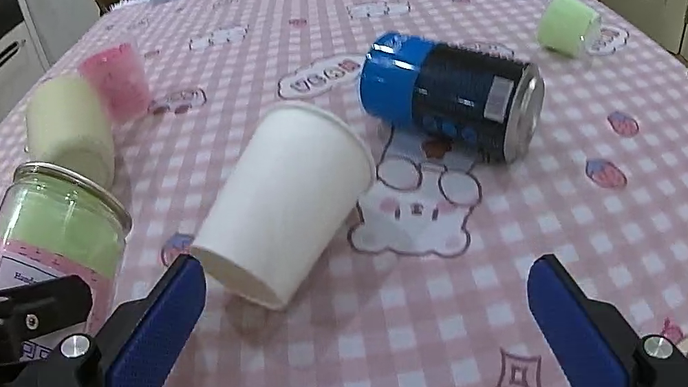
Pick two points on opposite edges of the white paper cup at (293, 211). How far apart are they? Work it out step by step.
Real span ≈ 5.7 cm
Opposite edges: (234, 170), (332, 238)
Apparent span = √((332 - 234)² + (238 - 170)²) = 119 px
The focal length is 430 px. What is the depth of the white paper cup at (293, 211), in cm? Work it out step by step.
Depth = focal length × real span / apparent span = 430 × 5.7 / 119 = 20.6 cm
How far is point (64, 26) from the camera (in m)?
1.231
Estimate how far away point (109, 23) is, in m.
0.660
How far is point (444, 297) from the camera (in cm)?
19.6
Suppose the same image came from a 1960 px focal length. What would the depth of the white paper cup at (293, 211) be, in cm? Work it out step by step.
Depth = focal length × real span / apparent span = 1960 × 5.7 / 119 = 93.9 cm
